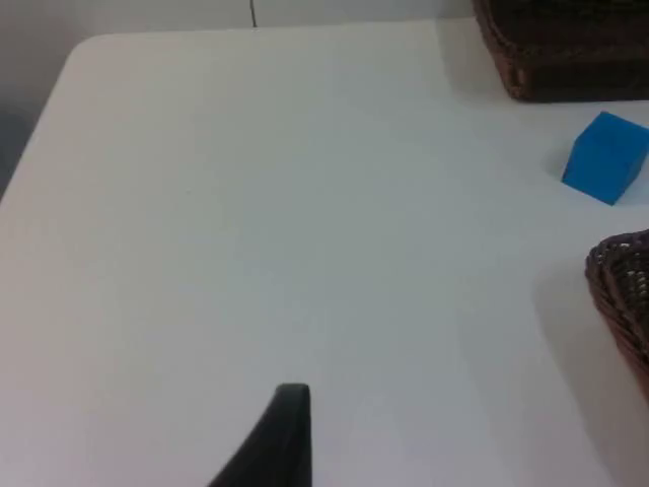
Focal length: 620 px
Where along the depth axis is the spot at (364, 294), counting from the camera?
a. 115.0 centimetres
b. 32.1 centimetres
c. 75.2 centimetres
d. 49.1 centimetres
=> d. 49.1 centimetres
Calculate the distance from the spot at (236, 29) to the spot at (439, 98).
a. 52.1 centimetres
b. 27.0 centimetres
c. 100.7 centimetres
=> b. 27.0 centimetres
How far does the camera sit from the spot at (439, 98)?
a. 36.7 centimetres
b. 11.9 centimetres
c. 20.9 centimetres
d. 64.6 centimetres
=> d. 64.6 centimetres
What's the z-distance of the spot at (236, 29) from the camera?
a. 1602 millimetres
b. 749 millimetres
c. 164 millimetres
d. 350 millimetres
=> b. 749 millimetres
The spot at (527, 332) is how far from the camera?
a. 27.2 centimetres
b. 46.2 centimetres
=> b. 46.2 centimetres
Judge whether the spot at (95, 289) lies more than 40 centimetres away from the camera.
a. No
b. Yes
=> b. Yes
